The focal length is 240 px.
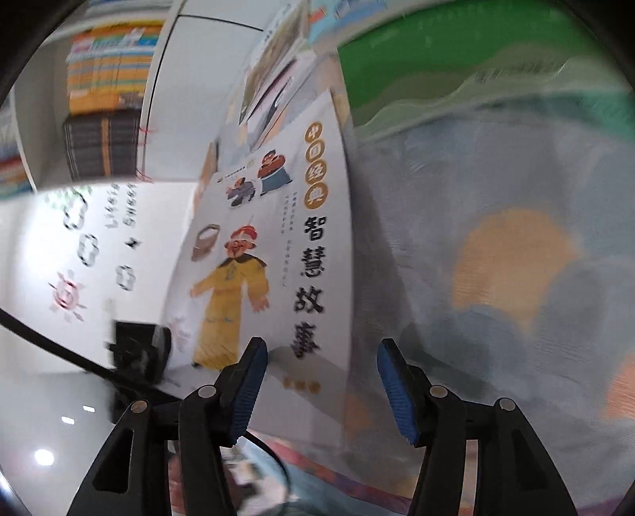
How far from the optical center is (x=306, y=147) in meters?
0.16

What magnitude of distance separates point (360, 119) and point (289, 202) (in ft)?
0.24

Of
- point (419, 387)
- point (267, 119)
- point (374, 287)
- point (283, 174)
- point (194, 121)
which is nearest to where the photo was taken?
point (419, 387)

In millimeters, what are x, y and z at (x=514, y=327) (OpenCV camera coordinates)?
(77, 19, 73)

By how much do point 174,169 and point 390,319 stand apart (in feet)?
2.25

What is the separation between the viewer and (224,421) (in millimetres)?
64

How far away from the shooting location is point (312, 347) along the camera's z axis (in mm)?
123

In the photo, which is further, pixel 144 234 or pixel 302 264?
pixel 144 234

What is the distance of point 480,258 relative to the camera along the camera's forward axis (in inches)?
3.31

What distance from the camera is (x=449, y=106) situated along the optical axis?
70mm

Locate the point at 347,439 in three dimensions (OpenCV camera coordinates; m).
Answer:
(0.022, 0.121, 0.157)

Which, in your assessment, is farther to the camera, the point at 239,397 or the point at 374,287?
the point at 374,287

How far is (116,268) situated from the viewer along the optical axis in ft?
4.07

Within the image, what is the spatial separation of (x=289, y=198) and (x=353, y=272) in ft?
0.21

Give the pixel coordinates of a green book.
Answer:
(437, 60)

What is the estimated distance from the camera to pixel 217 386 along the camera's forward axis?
3.08 inches

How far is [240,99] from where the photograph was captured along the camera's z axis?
301mm

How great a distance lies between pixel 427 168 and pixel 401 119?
26mm
